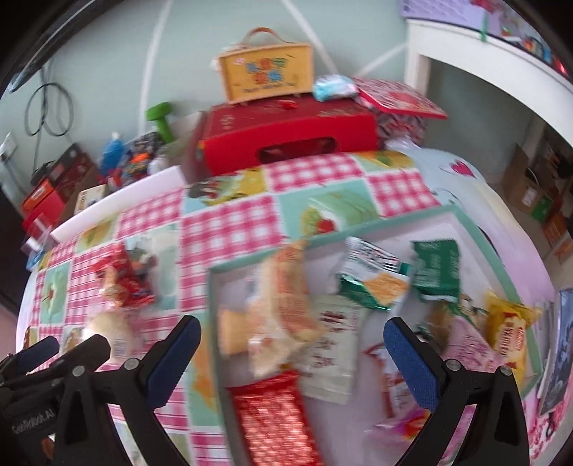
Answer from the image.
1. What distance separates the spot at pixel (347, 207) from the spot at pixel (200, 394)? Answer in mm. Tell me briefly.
It's about 258 mm.
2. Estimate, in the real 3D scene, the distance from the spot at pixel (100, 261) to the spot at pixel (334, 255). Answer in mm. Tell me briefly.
It's about 280 mm.
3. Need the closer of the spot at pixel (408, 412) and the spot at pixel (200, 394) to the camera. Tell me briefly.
It's the spot at pixel (408, 412).
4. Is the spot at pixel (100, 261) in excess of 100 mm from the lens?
Yep
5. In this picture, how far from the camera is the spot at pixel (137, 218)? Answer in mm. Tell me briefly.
Somewhere near 276 mm.
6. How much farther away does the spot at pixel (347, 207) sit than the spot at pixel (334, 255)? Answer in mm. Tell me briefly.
Close to 34 mm.
